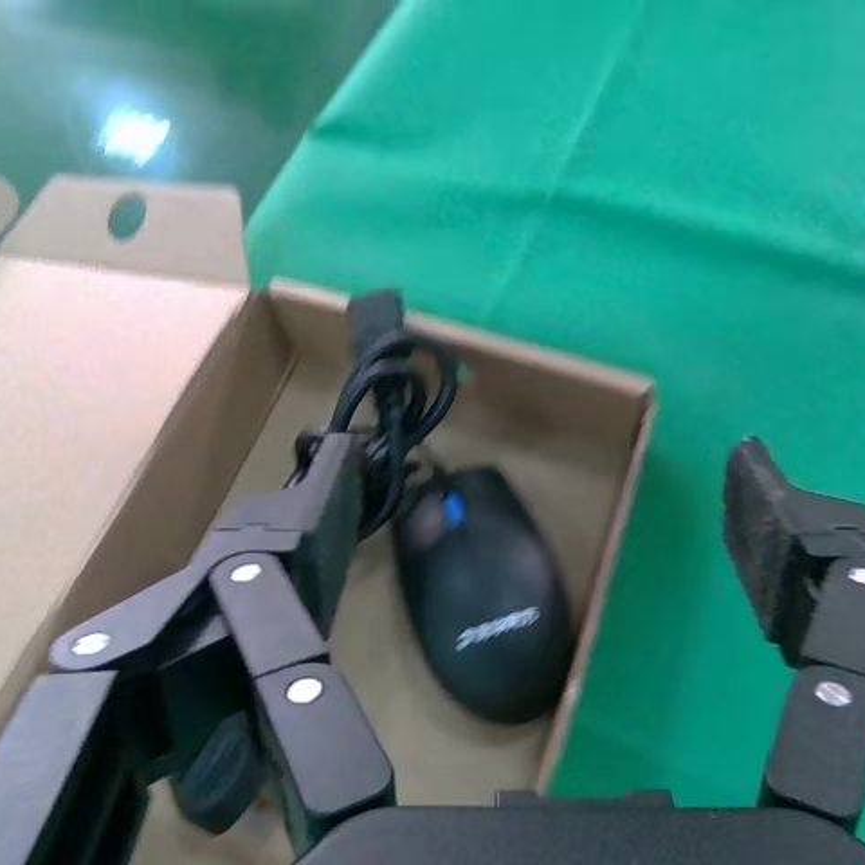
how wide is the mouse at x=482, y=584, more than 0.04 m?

yep

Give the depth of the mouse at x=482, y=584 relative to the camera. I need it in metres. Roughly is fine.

approximately 0.30 m

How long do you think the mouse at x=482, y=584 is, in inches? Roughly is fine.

approximately 4 in

